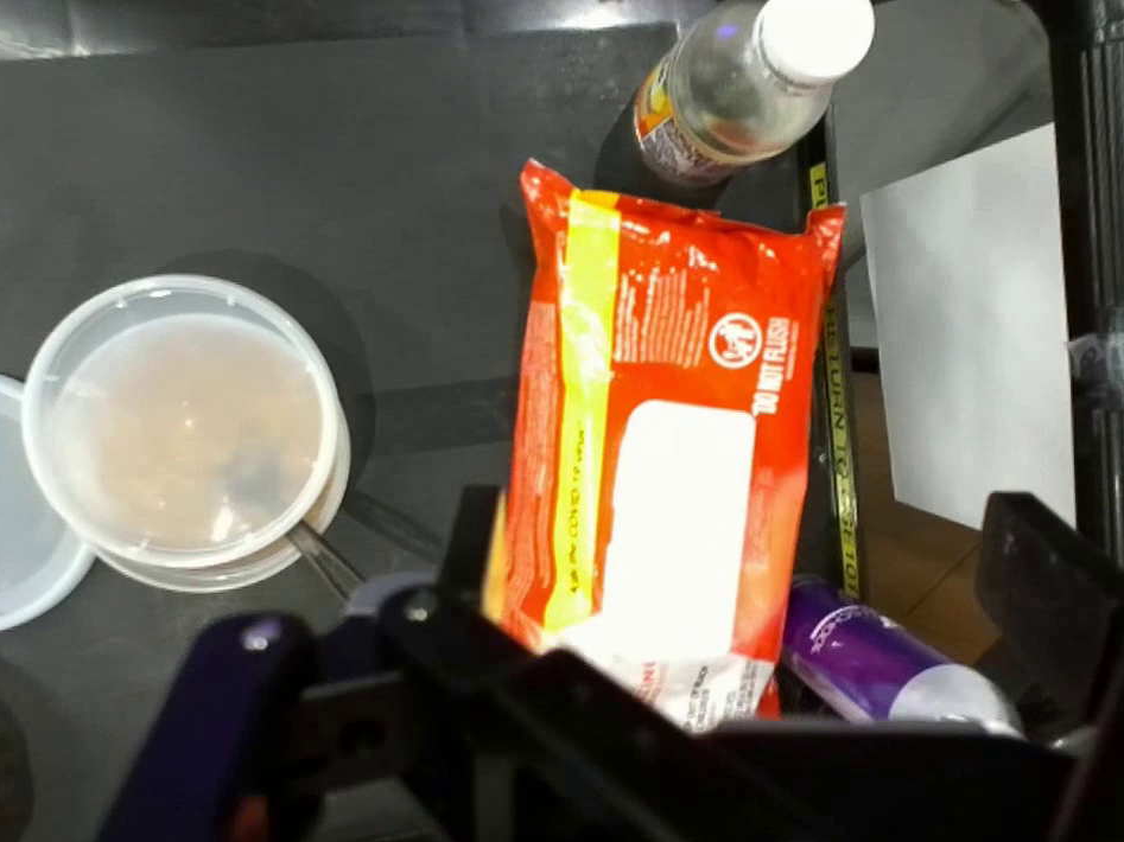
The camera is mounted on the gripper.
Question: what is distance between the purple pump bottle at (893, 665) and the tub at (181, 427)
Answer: 306 mm

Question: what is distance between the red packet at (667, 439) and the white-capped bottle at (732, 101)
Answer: 138 mm

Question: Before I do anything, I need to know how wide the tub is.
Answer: 121 mm

